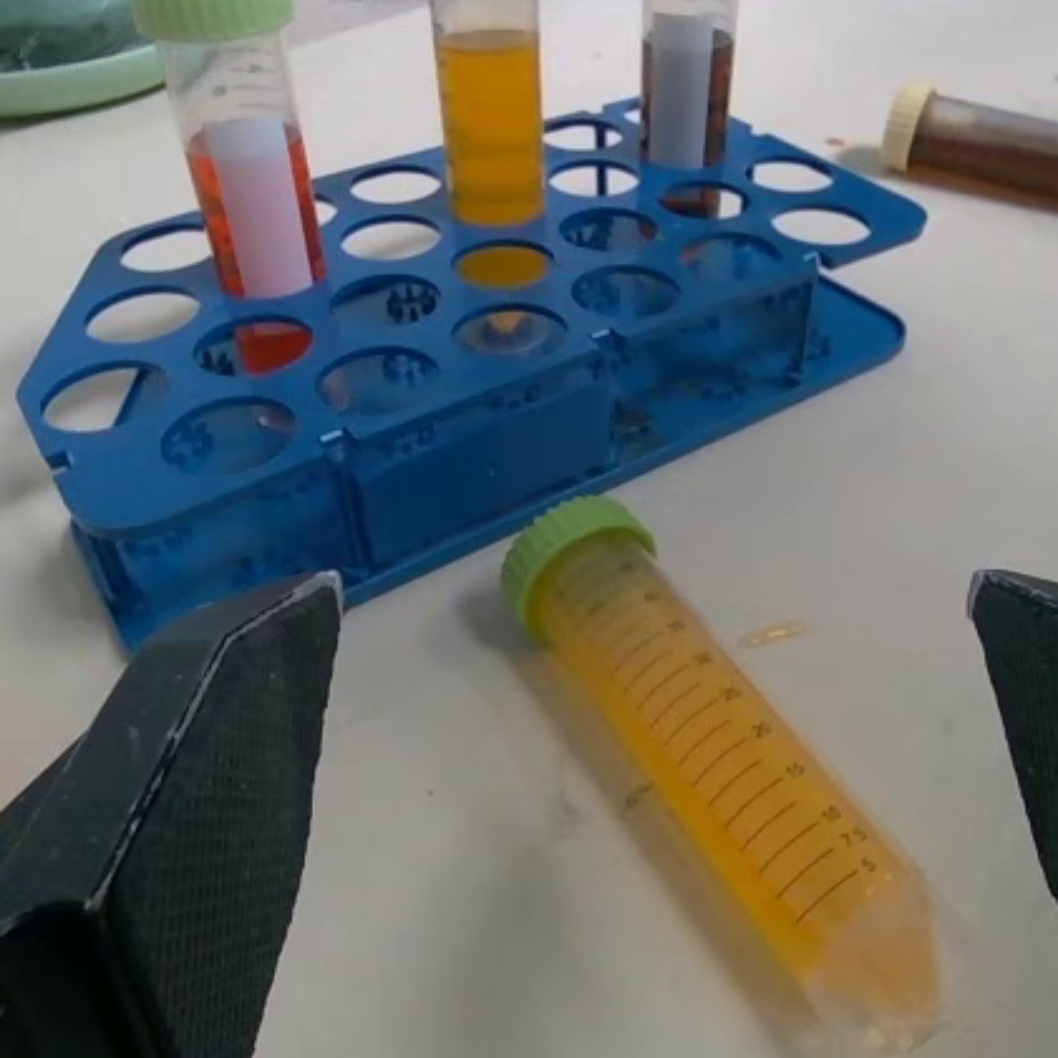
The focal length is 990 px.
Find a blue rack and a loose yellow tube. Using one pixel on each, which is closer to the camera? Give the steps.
Blue rack: pixel (492, 394), depth ≈ 21.7 cm
Loose yellow tube: pixel (729, 772), depth ≈ 16.5 cm
Compare the depths: 16.5 < 21.7
Closer: loose yellow tube
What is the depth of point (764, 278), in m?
0.253
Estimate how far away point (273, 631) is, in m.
0.083
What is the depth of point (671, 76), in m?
0.290
